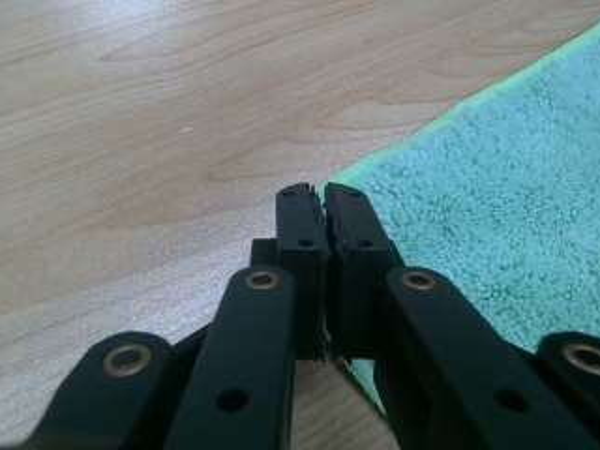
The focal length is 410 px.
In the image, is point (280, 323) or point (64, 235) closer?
point (280, 323)

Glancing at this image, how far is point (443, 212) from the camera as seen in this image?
0.125m

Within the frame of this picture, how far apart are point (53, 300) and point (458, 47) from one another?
16.1 cm

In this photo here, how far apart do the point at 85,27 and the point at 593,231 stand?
17.9 cm

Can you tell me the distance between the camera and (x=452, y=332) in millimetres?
63

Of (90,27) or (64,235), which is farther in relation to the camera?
(90,27)

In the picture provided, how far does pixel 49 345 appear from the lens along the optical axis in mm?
92

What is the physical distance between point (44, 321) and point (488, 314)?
10.6 centimetres

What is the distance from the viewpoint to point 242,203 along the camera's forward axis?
0.378ft

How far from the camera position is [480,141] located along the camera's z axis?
0.457ft

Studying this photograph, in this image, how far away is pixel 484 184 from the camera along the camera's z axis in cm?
13.2

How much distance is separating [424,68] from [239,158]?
8.0cm

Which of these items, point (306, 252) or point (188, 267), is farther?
point (188, 267)

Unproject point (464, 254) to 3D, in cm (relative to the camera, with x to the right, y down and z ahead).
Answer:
(4.8, 0.9, 12.0)

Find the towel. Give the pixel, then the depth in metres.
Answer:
(529, 197), 0.133 metres

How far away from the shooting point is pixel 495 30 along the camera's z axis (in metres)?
0.166

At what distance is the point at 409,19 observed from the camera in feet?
0.525

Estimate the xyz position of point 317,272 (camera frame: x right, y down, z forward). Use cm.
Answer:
(0.3, 1.0, 8.1)
